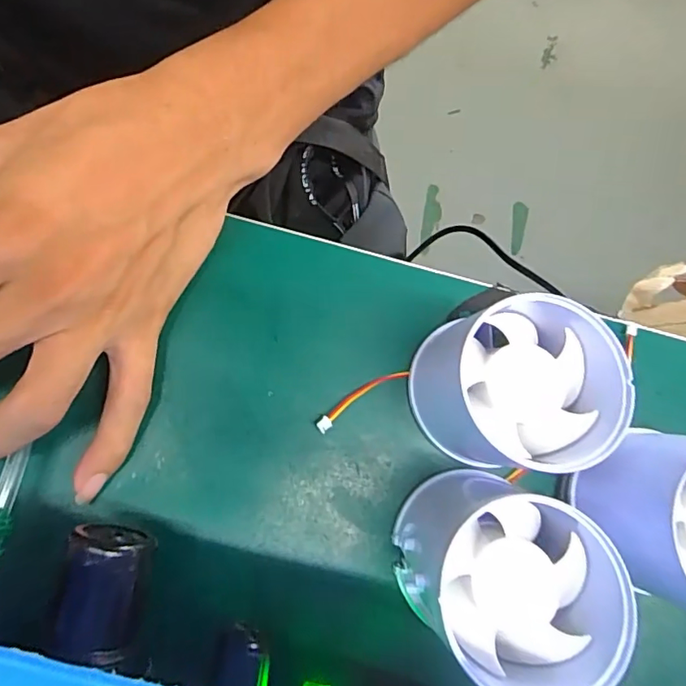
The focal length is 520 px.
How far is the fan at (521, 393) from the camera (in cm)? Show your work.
Edge pixels: (407, 387), (635, 387)
Physical size ≈ 7.7 cm
Size in pixels = 635 - 407 = 228 px
Distance = focal length * physical size / size in pixels = 520 * 7.7 / 228 = 17.6 cm
